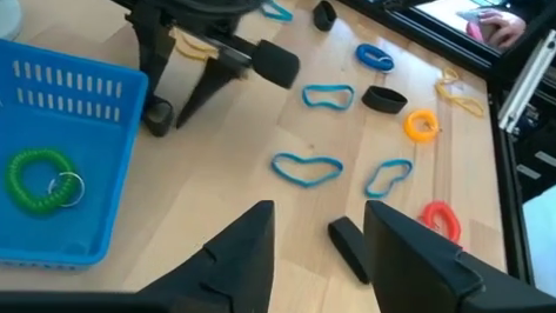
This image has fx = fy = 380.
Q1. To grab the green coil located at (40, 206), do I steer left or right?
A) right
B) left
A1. B

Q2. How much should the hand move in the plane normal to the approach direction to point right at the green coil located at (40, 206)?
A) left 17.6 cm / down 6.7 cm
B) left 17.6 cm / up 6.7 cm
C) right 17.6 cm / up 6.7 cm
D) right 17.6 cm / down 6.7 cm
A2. A

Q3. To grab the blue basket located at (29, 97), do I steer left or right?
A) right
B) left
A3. B

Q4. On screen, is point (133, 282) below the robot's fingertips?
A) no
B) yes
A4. B

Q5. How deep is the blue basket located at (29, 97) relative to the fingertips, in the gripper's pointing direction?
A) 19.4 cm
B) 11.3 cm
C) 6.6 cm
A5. A

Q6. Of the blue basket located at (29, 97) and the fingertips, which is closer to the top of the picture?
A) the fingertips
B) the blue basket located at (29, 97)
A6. B

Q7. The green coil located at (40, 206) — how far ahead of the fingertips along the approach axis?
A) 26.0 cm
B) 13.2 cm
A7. B

